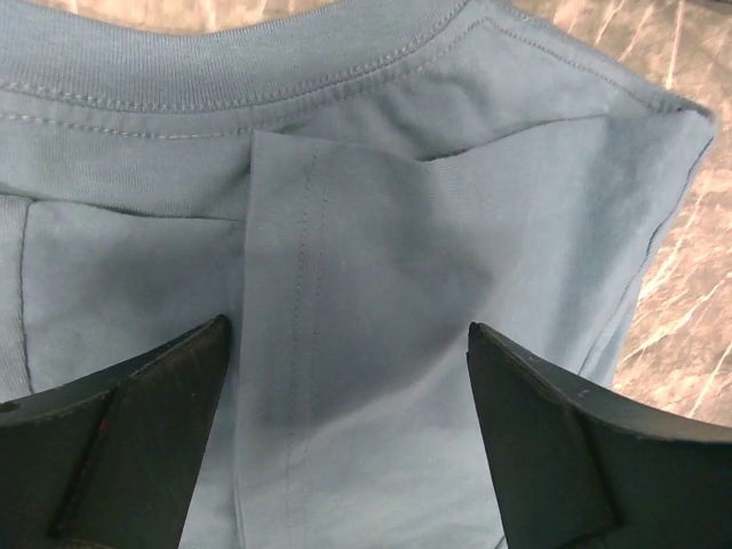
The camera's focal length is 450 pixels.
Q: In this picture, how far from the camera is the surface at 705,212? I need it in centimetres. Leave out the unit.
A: 24
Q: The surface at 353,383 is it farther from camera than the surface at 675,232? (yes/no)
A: no
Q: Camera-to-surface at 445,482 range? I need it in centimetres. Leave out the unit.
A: 20
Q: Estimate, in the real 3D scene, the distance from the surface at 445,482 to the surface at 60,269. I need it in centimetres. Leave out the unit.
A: 17
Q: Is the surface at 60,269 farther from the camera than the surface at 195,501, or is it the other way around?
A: surface at 195,501
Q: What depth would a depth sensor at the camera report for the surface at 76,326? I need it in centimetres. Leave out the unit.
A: 14
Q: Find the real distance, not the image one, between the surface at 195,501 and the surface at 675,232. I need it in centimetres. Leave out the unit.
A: 26
